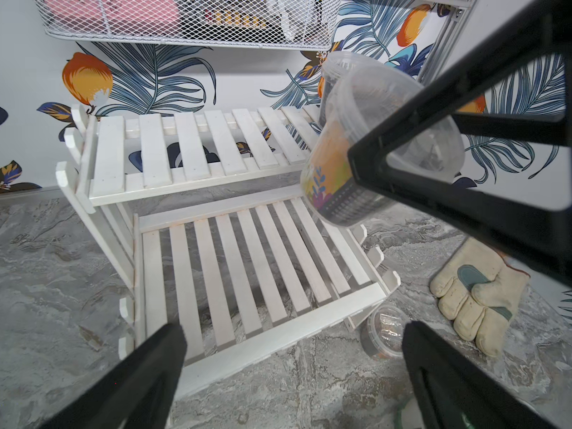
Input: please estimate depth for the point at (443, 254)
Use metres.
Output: 0.547
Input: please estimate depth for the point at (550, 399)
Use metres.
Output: 0.390
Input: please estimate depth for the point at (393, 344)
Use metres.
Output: 0.357
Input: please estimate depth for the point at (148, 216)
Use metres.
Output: 0.334
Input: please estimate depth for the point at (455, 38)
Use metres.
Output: 0.594
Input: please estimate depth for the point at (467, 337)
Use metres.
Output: 0.423
